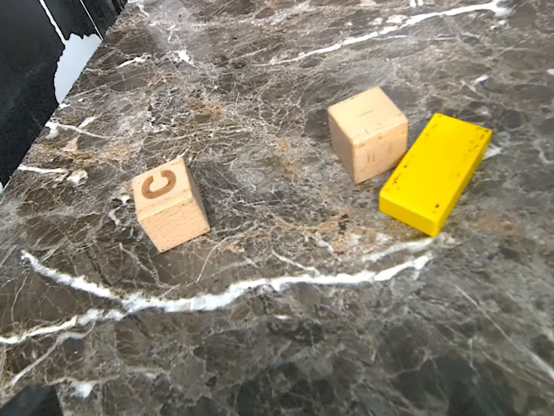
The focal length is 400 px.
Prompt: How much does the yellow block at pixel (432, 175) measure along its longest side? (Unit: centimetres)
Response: 5.9

